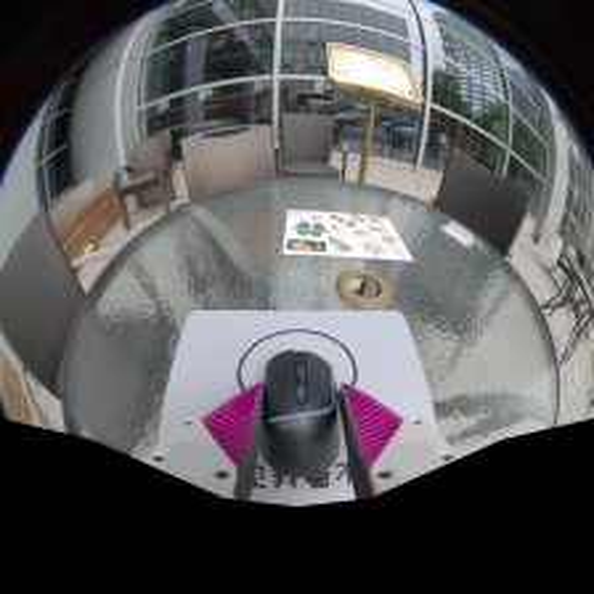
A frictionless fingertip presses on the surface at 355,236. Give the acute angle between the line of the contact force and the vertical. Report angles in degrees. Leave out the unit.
1

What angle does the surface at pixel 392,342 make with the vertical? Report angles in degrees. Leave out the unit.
89

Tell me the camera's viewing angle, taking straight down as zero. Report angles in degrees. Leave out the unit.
43

